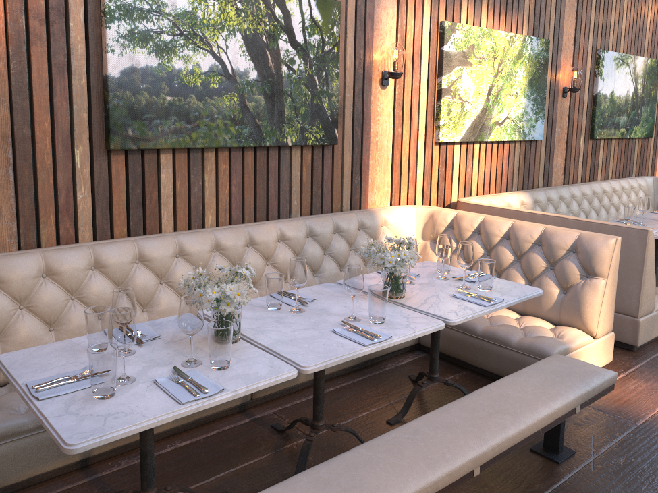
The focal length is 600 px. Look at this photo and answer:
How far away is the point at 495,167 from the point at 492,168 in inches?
1.3

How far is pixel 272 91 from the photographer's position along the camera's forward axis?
3.81 metres

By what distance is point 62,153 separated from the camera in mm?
3107

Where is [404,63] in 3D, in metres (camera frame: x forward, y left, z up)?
(4.64, -0.60, 1.45)

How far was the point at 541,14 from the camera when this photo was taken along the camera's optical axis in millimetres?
5739

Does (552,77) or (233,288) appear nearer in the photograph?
(233,288)

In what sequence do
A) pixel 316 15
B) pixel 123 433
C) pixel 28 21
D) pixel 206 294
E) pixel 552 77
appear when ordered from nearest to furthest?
pixel 123 433 → pixel 206 294 → pixel 28 21 → pixel 316 15 → pixel 552 77

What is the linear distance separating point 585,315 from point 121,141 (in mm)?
2880

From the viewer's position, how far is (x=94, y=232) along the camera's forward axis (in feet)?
10.9

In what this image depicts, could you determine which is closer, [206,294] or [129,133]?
[206,294]

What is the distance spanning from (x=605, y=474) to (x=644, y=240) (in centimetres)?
182

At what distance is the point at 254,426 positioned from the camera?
3078 mm

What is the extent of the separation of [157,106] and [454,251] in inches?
92.1

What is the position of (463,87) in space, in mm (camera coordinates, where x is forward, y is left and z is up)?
(5065, -1164, 1372)

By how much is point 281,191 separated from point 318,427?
5.87 ft

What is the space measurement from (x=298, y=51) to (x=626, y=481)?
9.85 feet

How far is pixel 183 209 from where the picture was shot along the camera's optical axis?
3623 millimetres

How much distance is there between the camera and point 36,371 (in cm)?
208

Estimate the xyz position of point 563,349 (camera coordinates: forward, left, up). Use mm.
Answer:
(3388, -1308, -570)

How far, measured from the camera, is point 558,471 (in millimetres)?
2753

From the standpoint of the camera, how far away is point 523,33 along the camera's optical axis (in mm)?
5593

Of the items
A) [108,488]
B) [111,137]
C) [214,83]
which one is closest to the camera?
[108,488]

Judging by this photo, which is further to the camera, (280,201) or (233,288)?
(280,201)
